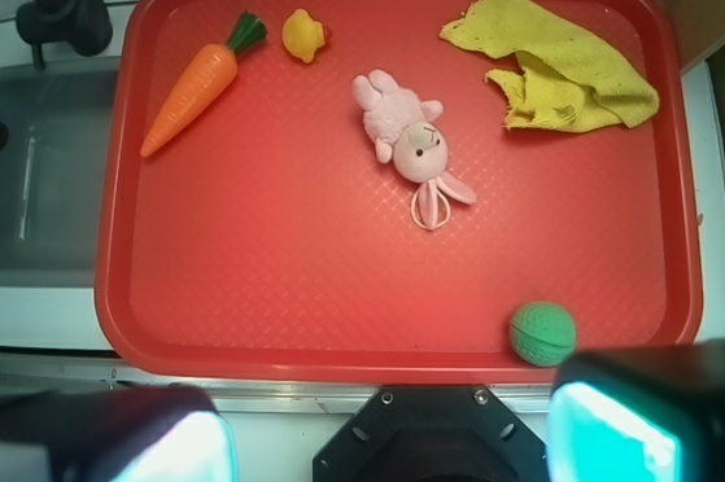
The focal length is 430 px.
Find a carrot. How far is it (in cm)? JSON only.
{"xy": [193, 95], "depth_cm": 29.2}
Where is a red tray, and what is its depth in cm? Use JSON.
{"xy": [388, 314], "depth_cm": 29.2}
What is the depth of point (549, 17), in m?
0.314
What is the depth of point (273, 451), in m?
0.281
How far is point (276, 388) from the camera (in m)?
0.283
